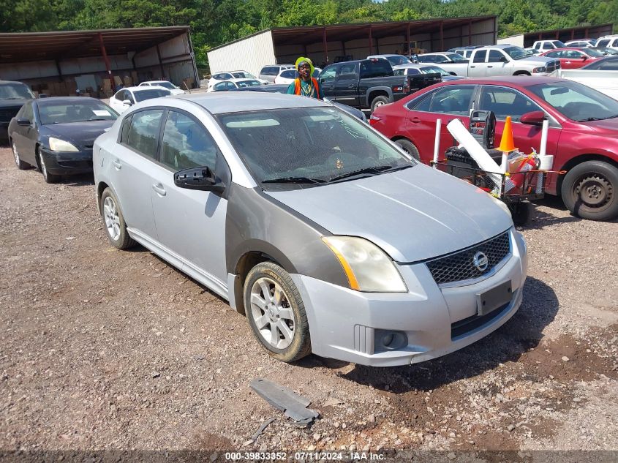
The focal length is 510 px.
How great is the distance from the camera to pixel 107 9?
59.7 metres

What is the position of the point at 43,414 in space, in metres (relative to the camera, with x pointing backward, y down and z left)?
(-2.98, 1.08, 1.56)

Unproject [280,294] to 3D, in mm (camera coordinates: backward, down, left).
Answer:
(-3225, 400, 181)

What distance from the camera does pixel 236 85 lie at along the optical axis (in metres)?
20.8

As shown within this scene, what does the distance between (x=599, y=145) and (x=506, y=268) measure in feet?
11.1

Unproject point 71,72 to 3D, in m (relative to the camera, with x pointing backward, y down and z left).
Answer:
(-41.59, -13.02, 19.50)

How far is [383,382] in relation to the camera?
3.17 meters

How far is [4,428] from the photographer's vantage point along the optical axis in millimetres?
2875

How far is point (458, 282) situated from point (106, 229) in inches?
168

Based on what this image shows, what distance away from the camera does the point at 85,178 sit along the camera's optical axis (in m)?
9.84

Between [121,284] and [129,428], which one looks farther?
[121,284]

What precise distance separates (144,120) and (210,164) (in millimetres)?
1382

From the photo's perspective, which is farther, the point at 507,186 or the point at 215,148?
the point at 507,186

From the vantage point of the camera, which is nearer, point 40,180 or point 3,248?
point 3,248

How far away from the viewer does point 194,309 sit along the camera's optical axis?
13.9 ft

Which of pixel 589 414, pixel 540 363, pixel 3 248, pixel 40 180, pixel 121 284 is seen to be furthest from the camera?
pixel 40 180

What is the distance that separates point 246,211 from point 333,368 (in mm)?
1184

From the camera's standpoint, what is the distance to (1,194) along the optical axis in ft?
29.2

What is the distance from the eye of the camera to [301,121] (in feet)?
13.6

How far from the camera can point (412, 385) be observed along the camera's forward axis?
3131 mm

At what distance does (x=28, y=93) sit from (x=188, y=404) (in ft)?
48.4

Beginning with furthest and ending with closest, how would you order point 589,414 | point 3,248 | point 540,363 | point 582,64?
1. point 582,64
2. point 3,248
3. point 540,363
4. point 589,414

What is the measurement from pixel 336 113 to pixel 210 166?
4.42 ft
